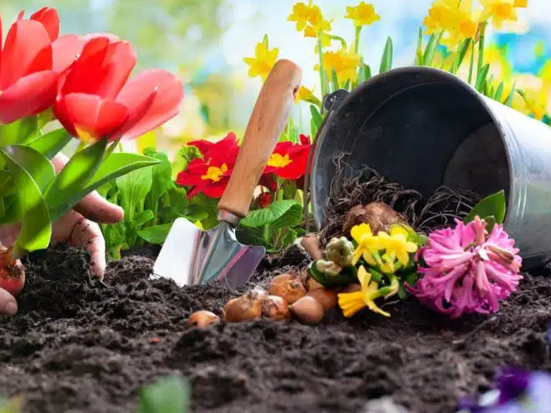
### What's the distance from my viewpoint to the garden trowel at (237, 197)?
106.0 centimetres.

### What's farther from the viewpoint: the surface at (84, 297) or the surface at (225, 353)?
The surface at (84, 297).

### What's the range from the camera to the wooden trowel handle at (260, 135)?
106.9 centimetres.

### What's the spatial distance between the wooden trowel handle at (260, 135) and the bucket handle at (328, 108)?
6.4 centimetres.

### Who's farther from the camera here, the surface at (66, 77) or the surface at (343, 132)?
The surface at (343, 132).

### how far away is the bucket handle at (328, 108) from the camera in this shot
106.7 centimetres.

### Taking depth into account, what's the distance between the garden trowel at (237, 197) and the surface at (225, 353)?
30.2 centimetres.

